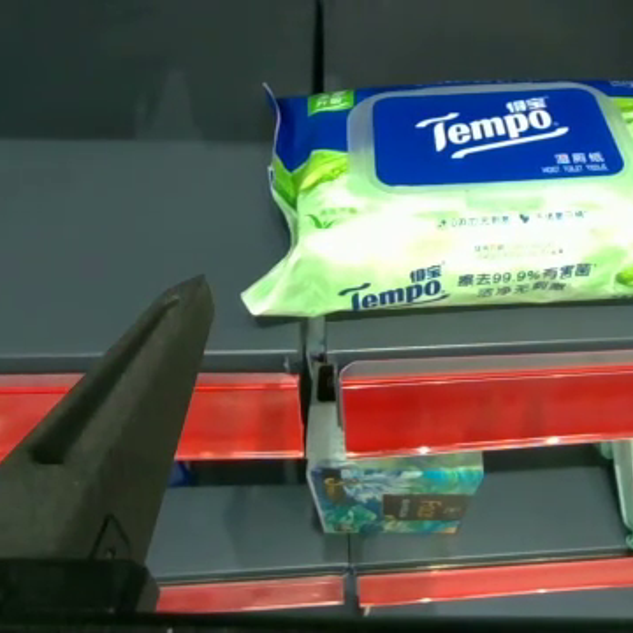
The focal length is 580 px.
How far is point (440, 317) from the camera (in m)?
0.240
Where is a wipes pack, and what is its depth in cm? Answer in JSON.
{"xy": [477, 194], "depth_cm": 21.8}
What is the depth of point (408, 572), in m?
0.578
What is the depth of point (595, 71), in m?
0.346
